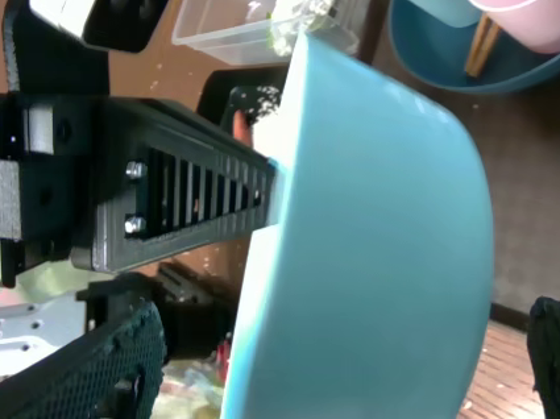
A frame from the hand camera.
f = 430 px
Measure how far the light blue cup located at 364,307 is from the gripper's fingertips.
approximately 0.018 m
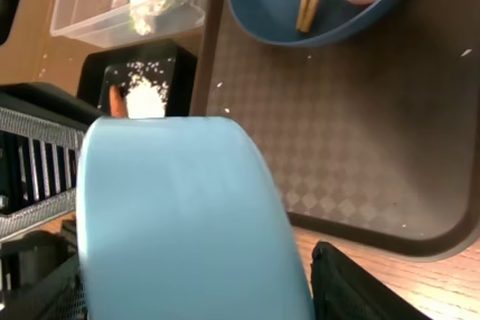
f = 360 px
Measure how far the light blue cup located at 191,265 is from the gripper's fingertips.
approximately 0.021 m
